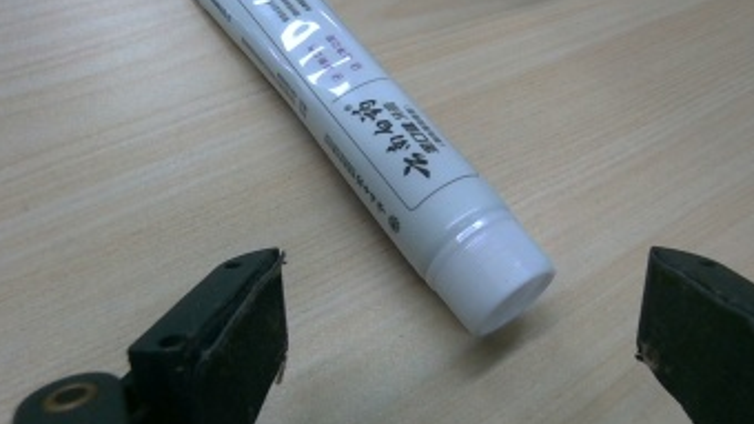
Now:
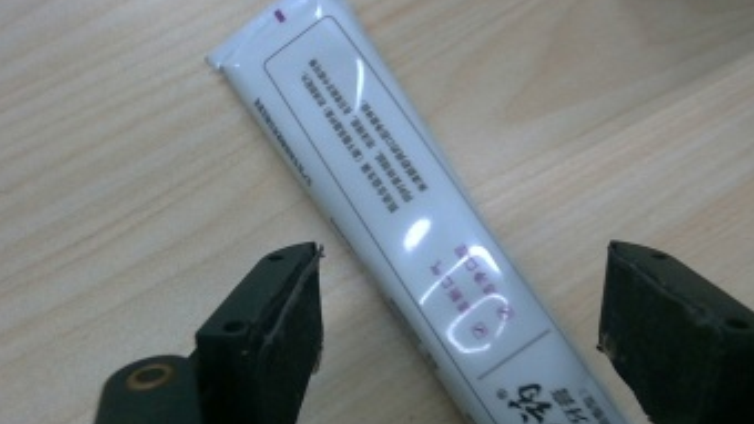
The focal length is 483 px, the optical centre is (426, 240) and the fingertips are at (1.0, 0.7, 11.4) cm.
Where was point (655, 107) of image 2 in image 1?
[497, 16]
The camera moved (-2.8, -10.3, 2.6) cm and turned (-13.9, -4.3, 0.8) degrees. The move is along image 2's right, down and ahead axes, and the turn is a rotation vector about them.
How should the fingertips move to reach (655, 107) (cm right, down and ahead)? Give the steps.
In image 1: (497, 16)
Lens distortion: small
Corrected for the turn = (497, 16) rotated by (13.9, 4.3, -0.8) degrees = (545, -155)
Disparity in y = -155 − 107 = -262 px
Pixels from centre = -155 − 240 = -395 px
Depth = (focal length × move down − pixels from centre × move ahead) / disparity = (483 × (-10.3) − (-395) × 2.6) / (-262) = (-4974.9 − (-1027)) / (-262) = -3947.9 / (-262) = 15.1 cm
Right of the camera = (x − centre x) × depth / focal length = (655 − 426) × 15.1 / 483 = 7.2 cm
Down from the camera = (y − centre y) × depth / focal length = (107 − 240) × 15.1 / 483 = -4.2 cm
From the fingertips = (right, down, depth) − fingertips = (7.2, -4.2, 15.1) − (1.0, 0.7, 11.4) = (6.2, -4.9, 3.7) cm
Would closing now pinch that exact spot? no
